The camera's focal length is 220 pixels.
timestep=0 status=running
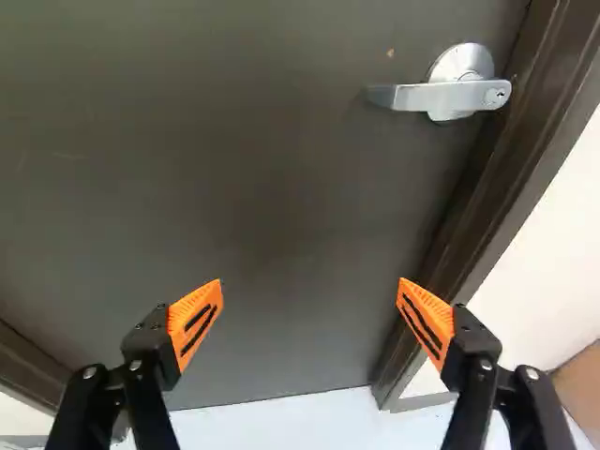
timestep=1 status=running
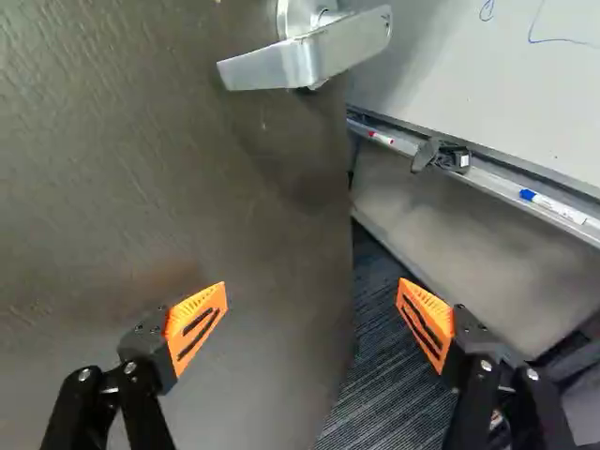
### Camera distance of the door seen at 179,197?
147 mm.

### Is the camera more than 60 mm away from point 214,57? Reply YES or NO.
YES.

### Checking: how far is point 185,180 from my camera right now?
148 mm.

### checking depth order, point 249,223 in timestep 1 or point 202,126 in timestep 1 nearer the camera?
Point 202,126 in timestep 1.

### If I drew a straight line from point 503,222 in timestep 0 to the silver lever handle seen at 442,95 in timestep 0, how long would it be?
209 mm.

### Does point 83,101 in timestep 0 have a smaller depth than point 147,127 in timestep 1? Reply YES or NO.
NO.

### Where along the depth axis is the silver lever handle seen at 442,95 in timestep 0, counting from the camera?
218 mm.

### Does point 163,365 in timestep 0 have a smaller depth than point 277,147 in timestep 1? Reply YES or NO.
YES.

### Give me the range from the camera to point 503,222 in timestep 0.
311 mm.

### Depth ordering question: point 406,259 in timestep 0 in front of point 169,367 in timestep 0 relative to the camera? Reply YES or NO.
NO.

